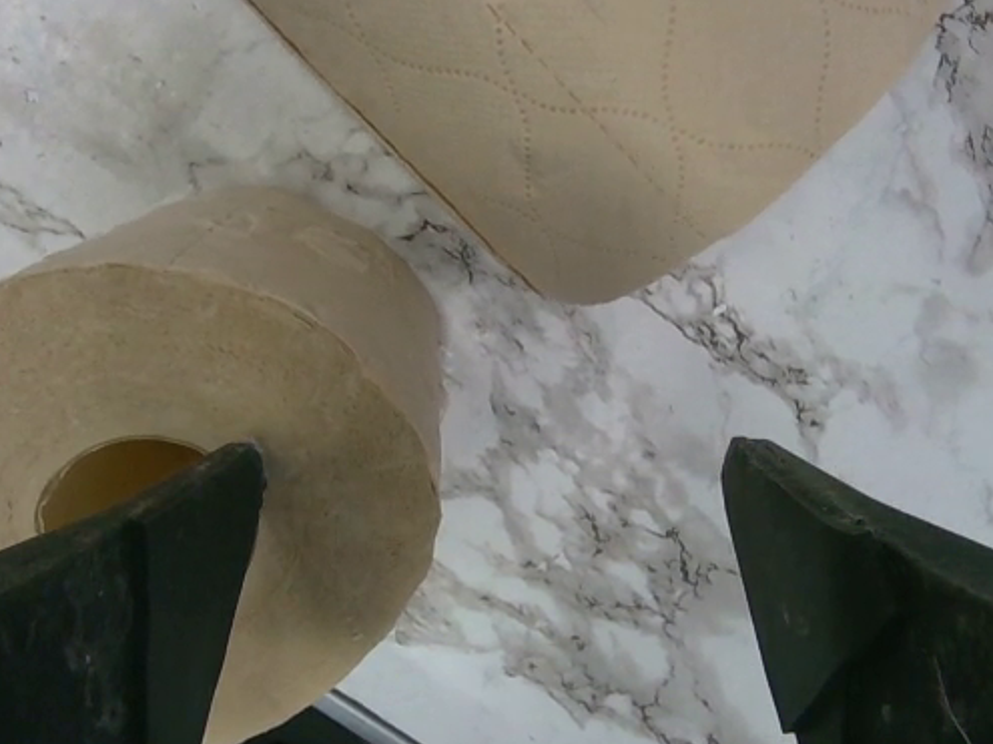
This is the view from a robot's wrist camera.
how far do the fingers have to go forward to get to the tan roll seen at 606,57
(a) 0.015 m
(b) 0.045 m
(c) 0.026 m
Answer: (b) 0.045 m
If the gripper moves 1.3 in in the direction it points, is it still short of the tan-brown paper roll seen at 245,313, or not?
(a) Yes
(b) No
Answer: (b) No
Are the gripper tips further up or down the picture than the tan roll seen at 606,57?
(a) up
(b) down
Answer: (b) down
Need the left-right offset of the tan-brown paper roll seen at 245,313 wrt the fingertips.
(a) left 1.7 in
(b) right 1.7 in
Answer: (a) left 1.7 in
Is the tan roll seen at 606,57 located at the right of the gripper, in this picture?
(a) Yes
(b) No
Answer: (a) Yes
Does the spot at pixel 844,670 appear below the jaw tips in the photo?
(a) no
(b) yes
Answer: (b) yes
